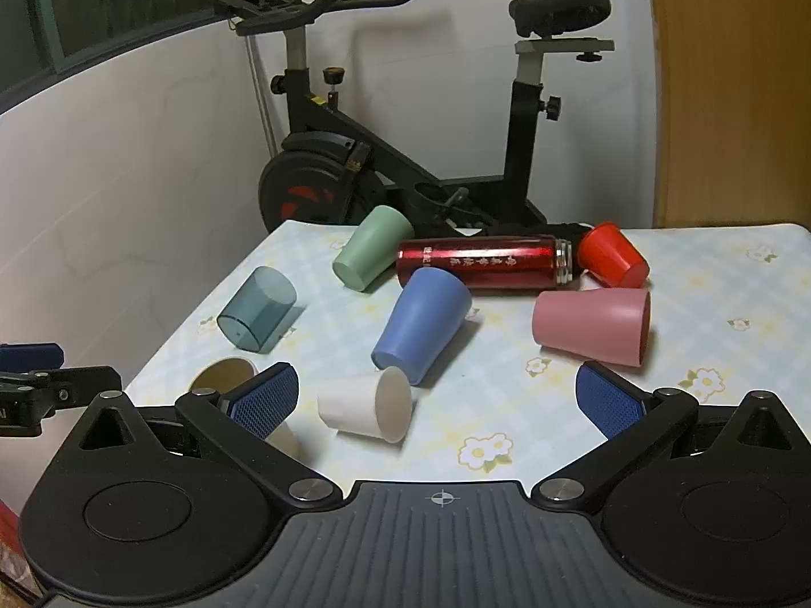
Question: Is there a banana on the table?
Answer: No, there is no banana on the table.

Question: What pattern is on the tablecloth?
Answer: Flowers over pale checks

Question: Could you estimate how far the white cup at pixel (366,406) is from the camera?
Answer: 0.322m

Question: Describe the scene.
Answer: Several cups in different colours lie on a table covered with a light patterned cloth, along with a shiny red cylindrical bottle. A black exercise bike stands against the wall behind the table. Two dark gripper fingers with blue pads reach in from the bottom of the view.

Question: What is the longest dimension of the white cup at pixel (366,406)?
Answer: 0.081m

